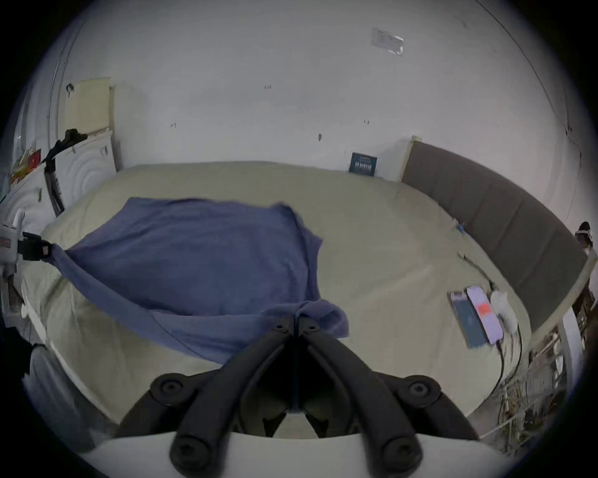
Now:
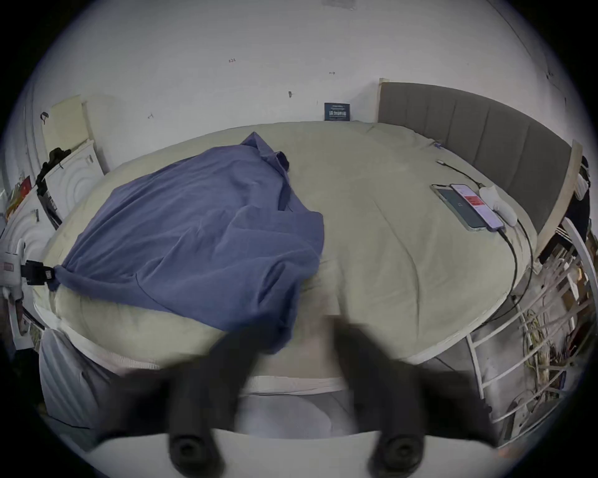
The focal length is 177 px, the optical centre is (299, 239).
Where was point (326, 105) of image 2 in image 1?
[354, 155]
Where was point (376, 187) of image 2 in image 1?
[399, 302]
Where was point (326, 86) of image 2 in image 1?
[357, 136]
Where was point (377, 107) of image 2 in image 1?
[403, 165]
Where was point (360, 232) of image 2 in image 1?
[375, 368]
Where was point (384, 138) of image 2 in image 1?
[410, 215]
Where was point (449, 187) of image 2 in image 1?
[464, 295]
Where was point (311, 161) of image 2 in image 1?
[338, 252]
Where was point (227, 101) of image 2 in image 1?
[256, 130]
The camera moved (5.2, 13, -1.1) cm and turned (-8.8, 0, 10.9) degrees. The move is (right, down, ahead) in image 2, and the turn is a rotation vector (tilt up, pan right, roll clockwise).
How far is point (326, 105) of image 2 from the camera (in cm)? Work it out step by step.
Match in image 1: (354, 155)
Lens distortion: too large to triangulate
Depth ≈ 92.7 cm
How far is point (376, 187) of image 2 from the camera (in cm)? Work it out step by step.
Match in image 1: (399, 302)
Lens distortion: too large to triangulate
Depth ≈ 29.4 cm
